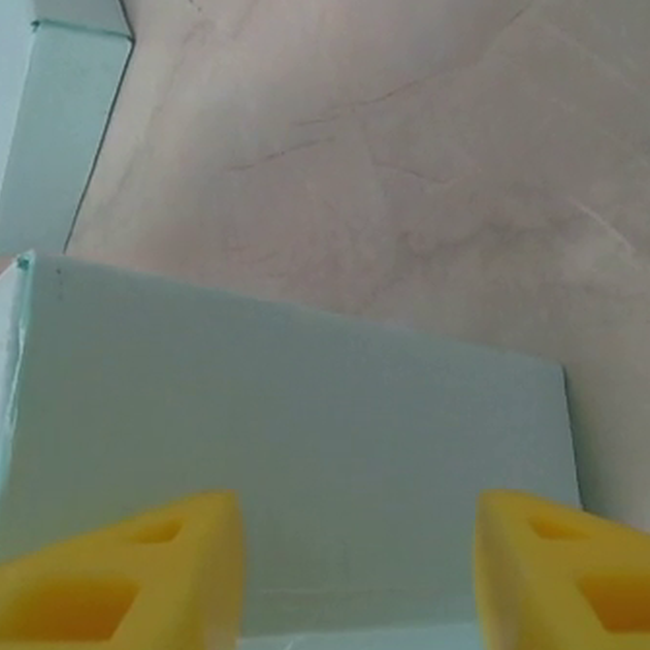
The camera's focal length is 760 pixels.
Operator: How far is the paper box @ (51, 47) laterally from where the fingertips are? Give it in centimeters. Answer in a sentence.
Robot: The lateral shift required before the jaws line up with the paper box @ (51, 47) is 12.4 cm to the left.
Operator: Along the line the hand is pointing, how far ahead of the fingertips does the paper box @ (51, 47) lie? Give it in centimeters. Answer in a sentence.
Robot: The axial distance from the jaws to the paper box @ (51, 47) is 25.2 cm.
